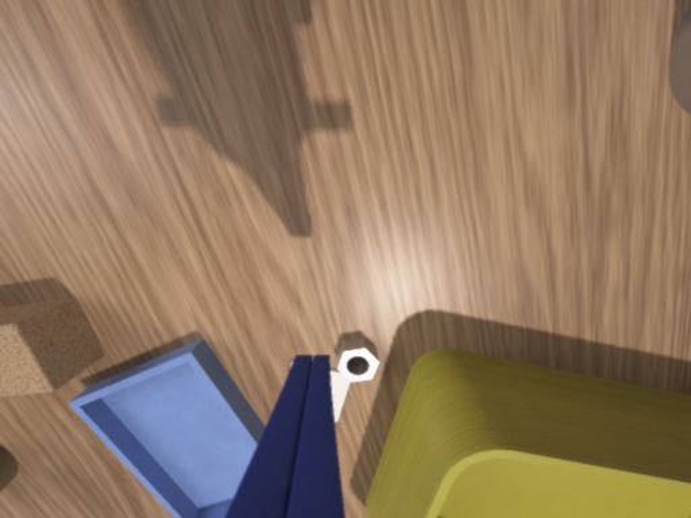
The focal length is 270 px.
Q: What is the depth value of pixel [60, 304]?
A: 17.8 centimeters
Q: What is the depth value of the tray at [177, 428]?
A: 21.9 centimeters
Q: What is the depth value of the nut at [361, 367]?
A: 19.3 centimeters
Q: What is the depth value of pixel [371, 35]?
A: 13.9 centimeters
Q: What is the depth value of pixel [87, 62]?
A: 14.6 centimeters
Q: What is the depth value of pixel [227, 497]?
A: 24.1 centimeters
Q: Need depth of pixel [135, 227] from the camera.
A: 17.3 centimeters
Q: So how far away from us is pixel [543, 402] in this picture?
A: 15.7 centimeters
